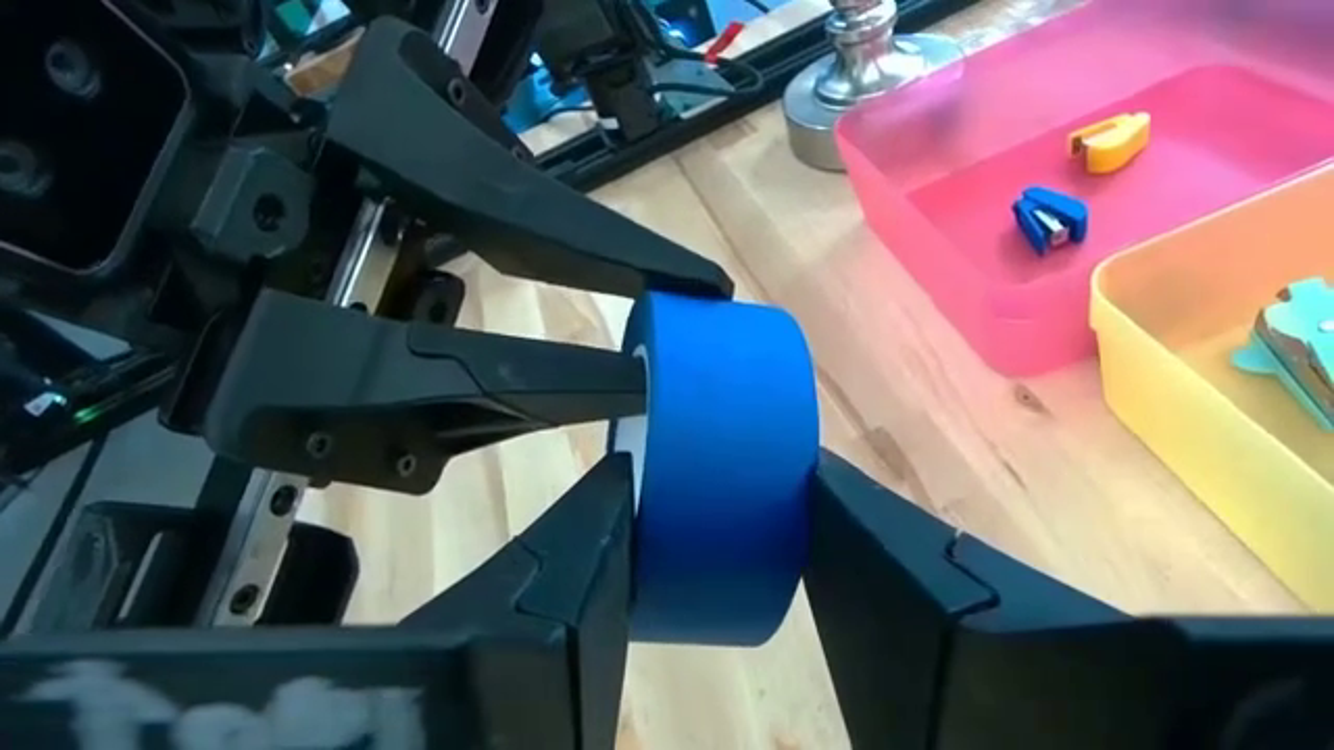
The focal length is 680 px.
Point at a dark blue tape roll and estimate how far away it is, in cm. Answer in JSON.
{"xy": [724, 438], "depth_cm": 9.8}
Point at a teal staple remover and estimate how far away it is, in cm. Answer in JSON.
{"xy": [1285, 353], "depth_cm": 25.4}
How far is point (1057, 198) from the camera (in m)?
0.354
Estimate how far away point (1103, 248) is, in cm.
34.5
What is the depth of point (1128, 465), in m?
0.271
